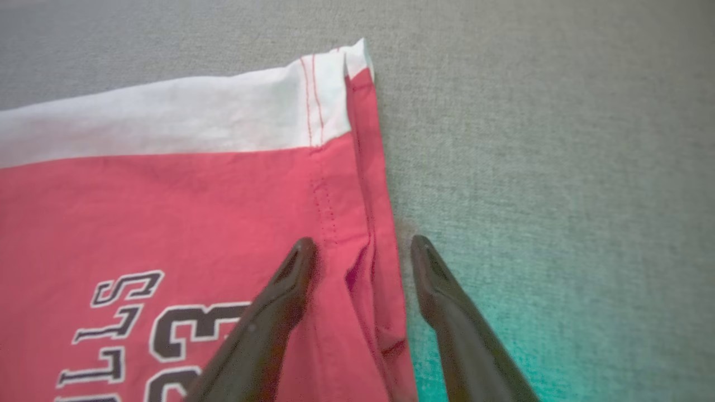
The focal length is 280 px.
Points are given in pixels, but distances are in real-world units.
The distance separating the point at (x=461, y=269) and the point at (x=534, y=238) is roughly 28 mm.
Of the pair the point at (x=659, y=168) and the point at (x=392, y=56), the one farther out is the point at (x=392, y=56).
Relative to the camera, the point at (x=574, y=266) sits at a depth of 91 mm.
